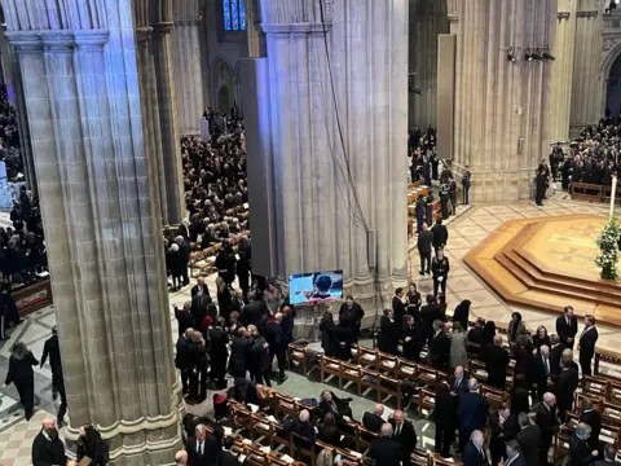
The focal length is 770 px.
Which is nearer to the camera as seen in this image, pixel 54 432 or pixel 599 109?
pixel 54 432

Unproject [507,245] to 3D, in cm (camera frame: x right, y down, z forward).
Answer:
(510, 32, 1967)

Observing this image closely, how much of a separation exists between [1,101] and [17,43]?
1510 inches

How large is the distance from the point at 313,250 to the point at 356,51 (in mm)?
3894

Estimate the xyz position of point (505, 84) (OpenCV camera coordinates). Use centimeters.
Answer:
(599, -456, 2341)

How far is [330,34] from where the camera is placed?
1421 centimetres

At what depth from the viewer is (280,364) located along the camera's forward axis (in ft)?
44.4

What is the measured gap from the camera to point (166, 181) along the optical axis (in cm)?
2089

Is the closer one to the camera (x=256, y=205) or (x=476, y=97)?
(x=256, y=205)

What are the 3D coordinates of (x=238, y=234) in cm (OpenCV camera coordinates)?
(-183, 5, 1979)

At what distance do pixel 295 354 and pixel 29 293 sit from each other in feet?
22.3

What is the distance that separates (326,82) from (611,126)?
70.4 feet

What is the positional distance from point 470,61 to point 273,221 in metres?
11.3

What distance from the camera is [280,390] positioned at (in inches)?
520

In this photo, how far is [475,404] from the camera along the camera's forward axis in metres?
10.2

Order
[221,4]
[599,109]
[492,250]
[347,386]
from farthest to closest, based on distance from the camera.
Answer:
[221,4], [599,109], [492,250], [347,386]

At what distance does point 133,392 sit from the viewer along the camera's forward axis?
10.6 metres

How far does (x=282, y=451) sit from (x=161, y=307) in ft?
9.36

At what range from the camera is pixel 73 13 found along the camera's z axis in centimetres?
925

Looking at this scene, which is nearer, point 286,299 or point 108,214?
point 108,214

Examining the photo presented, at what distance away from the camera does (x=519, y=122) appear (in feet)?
78.1

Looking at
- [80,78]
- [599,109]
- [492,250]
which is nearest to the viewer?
[80,78]

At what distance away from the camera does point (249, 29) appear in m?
27.2
